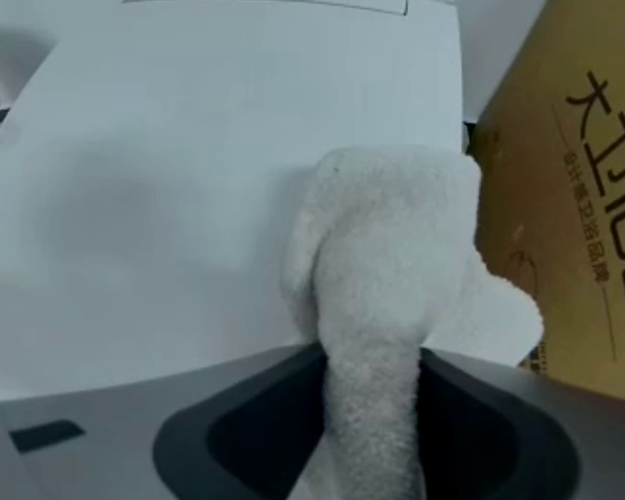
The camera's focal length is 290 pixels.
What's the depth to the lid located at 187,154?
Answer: Approx. 6.5 in.
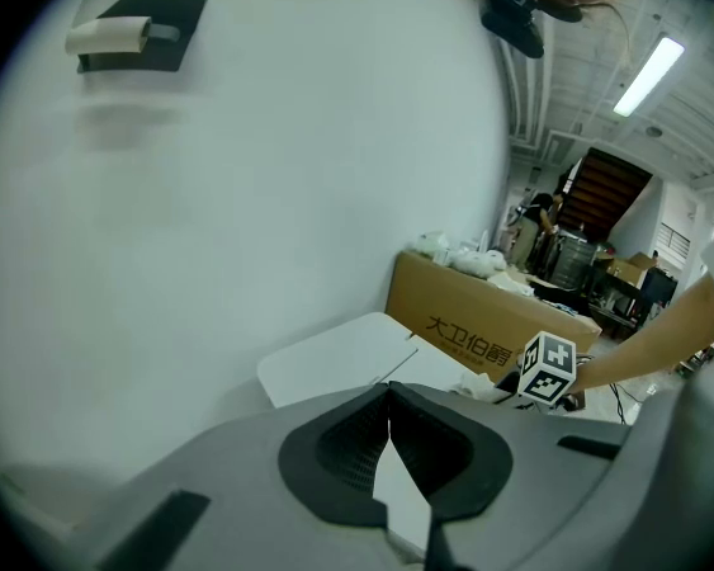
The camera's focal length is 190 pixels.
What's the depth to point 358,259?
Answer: Approx. 24.7 in.
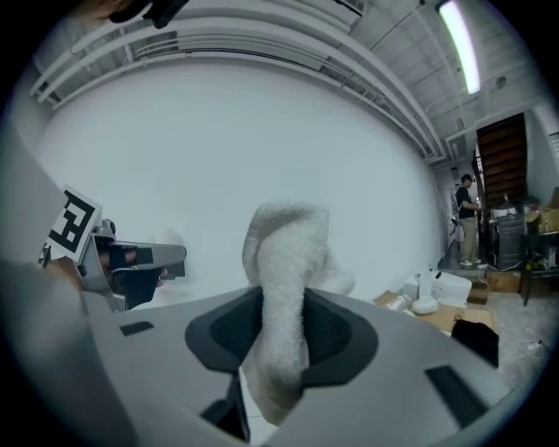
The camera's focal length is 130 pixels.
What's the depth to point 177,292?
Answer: Approx. 16.3 in.
